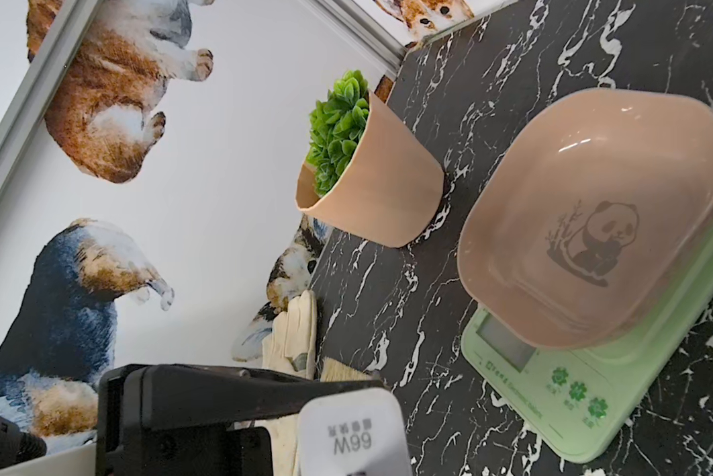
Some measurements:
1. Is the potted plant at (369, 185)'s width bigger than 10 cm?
yep
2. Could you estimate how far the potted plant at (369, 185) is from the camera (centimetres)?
43
